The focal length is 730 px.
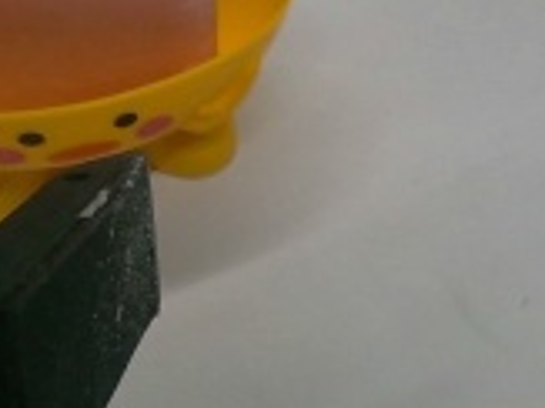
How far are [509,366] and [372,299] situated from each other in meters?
0.042

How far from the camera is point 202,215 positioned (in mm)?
219

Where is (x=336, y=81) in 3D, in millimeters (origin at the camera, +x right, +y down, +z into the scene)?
(22, -42, 248)

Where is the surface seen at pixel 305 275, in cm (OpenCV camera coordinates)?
(1.0, 2.0, 20.9)

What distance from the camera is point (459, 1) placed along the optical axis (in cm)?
27.4

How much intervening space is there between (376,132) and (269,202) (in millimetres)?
45

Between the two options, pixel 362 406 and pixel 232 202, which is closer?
pixel 362 406

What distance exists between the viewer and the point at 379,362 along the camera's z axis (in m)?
0.197

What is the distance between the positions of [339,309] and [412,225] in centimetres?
3.6

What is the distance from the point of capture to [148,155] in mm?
221

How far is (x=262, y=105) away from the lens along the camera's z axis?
0.242m

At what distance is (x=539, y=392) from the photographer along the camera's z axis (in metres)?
0.193

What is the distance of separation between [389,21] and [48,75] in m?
0.135

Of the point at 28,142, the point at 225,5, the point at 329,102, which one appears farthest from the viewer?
the point at 329,102

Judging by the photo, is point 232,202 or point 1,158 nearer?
point 1,158

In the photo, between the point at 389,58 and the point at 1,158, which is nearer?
the point at 1,158

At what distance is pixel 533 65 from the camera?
0.846ft

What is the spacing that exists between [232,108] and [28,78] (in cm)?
5.0

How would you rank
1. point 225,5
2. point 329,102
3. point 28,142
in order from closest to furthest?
1. point 28,142
2. point 225,5
3. point 329,102

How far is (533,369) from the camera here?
7.74 inches

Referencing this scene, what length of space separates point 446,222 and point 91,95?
10.9 centimetres

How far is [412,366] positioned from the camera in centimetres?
19.6

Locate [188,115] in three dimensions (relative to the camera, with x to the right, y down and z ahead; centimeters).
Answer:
(-2.1, -2.3, 18.9)
